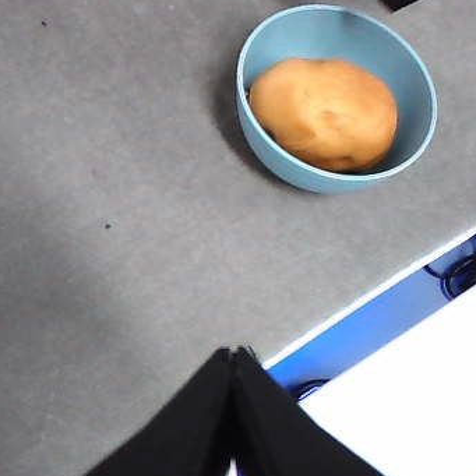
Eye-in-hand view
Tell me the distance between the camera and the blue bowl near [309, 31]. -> ~15.5 inches
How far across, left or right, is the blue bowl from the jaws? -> right 1.9 inches
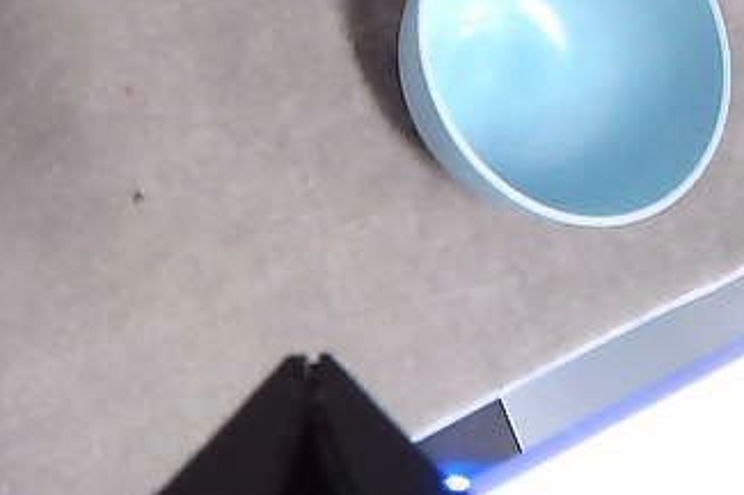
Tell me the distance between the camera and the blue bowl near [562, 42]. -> ~15.7 inches
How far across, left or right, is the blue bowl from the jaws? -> right 3.8 inches
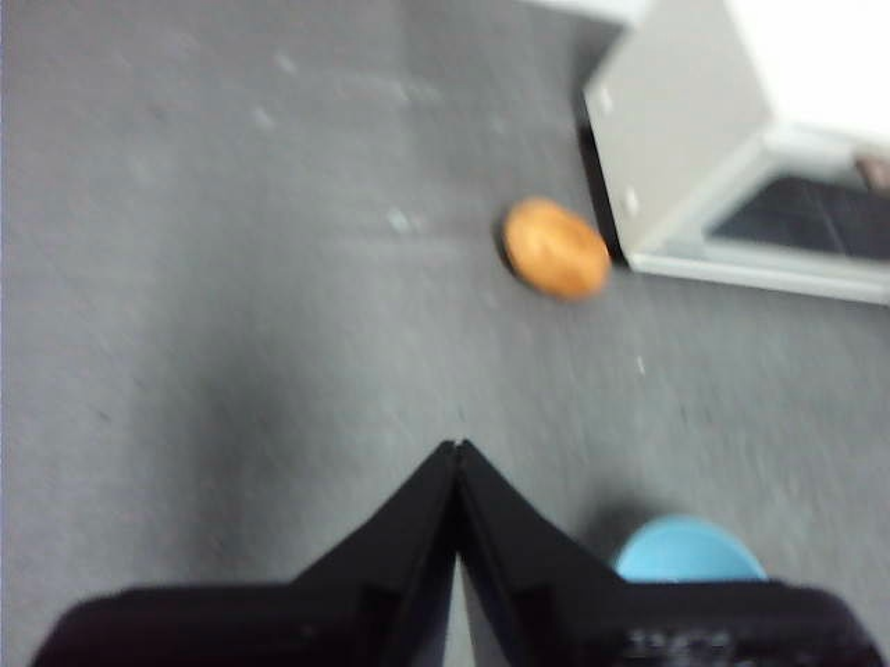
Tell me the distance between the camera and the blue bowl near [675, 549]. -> ~16.2 inches
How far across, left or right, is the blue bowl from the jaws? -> right 5.6 inches
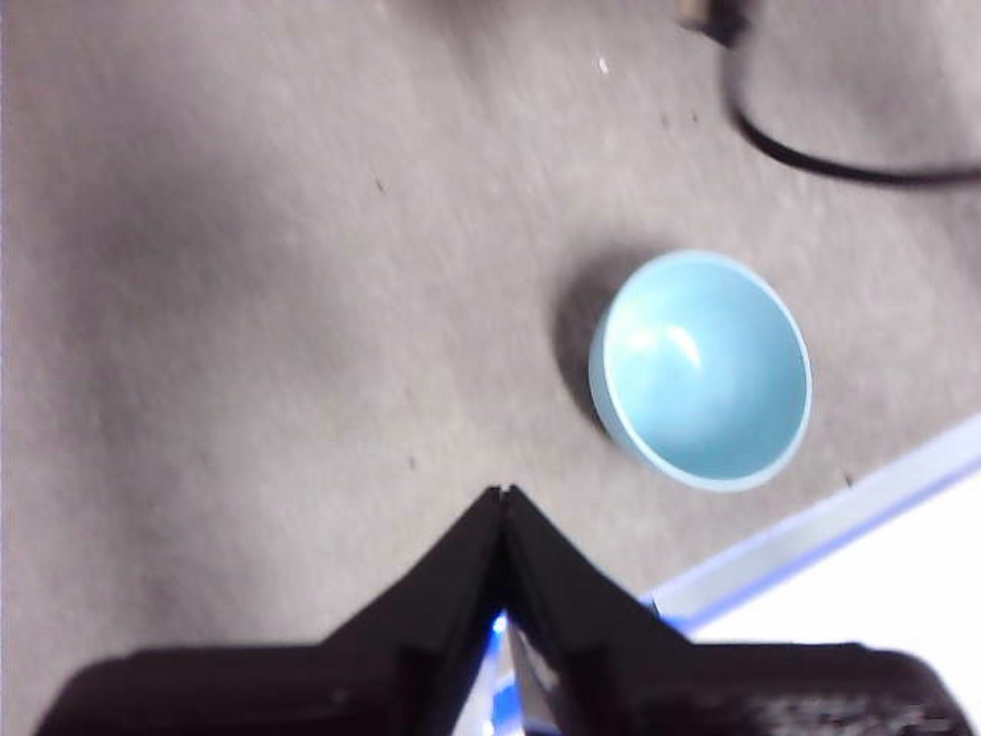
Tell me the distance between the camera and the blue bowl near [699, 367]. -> ~15.7 inches
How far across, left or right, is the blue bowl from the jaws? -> right 4.4 inches
